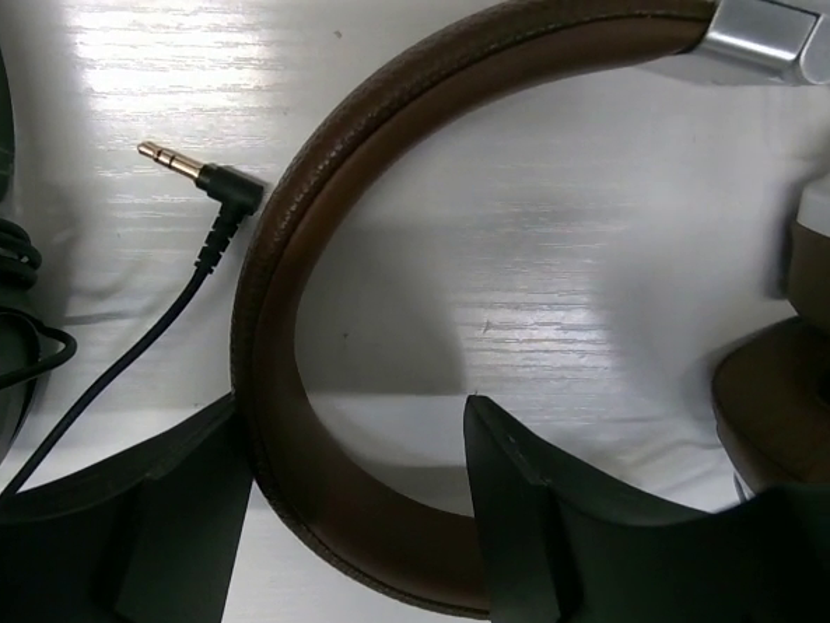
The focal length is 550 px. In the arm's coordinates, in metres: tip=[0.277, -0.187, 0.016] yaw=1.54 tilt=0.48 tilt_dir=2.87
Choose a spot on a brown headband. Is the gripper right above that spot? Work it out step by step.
Brown headband: at (412, 552)
Where the gripper would land: (358, 391)
Gap right in the image ≈ 0.012 m
Gap up in the image ≈ -0.038 m
Image right, in the arm's axes = (cos(yaw), sin(yaw)) = (cos(1.54), sin(1.54)) = (0.031, 1.000)
Image up, in the arm's axes = (-sin(yaw), cos(yaw)) = (-1.000, 0.031)
Move = gap right · image right + gap up · image up = 0.012 · (0.031, 1.000) + (-0.038) · (-1.000, 0.031) = (0.038, 0.011) m
Goal = tip + move = (0.277, -0.187) + (0.038, 0.011) = (0.315, -0.176) m
Distance to move = √(0.038² + 0.011²) = 0.040 m
Lined up (within 0.02 m)? 0.040 ≥ 0.02, so no
